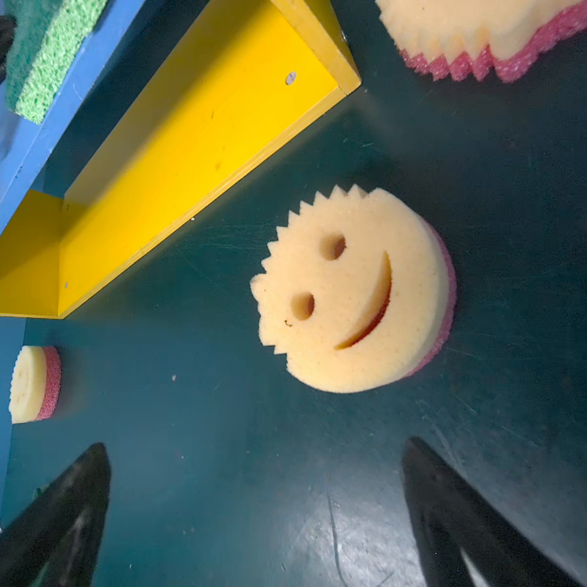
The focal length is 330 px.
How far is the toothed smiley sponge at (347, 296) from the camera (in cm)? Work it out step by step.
Physical span: about 9.3 cm
Edges: (286, 354), (427, 223)
Span in pixels = sqrt((427 - 286)^2 + (354 - 223)^2) = 192 px
Distance = focal length * physical span / span in pixels = 330 * 9.3 / 192 = 16.0 cm
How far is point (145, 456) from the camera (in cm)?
32.2
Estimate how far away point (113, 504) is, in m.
0.346
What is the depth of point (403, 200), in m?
0.193
